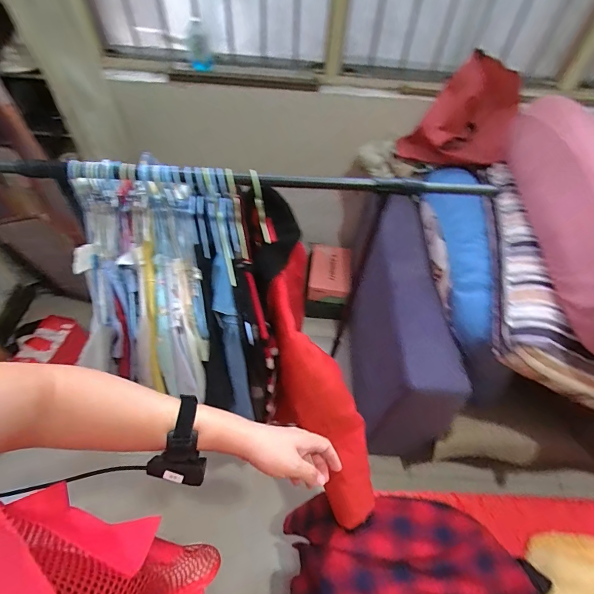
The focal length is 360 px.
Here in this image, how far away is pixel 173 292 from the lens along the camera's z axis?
0.647 m

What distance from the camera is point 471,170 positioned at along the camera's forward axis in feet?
3.893

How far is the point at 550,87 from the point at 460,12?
49.7 centimetres

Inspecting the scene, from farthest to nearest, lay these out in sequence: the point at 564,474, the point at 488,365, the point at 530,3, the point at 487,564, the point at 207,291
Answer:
the point at 564,474 → the point at 530,3 → the point at 488,365 → the point at 487,564 → the point at 207,291

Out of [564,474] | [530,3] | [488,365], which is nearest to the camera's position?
[488,365]

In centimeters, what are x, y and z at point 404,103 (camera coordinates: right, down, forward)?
(43.5, -78.2, 143.8)

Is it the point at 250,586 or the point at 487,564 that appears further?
the point at 250,586

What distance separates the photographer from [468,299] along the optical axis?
3.042 ft

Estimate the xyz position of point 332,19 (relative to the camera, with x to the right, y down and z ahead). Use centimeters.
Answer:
(12.4, -96.2, 123.6)

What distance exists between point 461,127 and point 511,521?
120.0cm

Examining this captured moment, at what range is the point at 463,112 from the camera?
117.0cm

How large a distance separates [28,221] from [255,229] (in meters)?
1.117

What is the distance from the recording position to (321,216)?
188.3 centimetres

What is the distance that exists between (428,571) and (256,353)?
66.2 centimetres

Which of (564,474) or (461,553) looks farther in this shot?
(564,474)

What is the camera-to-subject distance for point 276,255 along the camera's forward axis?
698 millimetres

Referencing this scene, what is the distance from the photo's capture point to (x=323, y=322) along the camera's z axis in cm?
183.3

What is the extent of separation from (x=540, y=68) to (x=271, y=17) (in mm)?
1063

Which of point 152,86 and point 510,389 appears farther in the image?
point 152,86

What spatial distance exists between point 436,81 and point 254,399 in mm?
1372

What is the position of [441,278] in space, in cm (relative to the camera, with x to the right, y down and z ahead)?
(42.0, -5.5, 103.2)

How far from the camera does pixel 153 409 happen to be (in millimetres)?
421

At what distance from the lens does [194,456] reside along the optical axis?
1.527ft
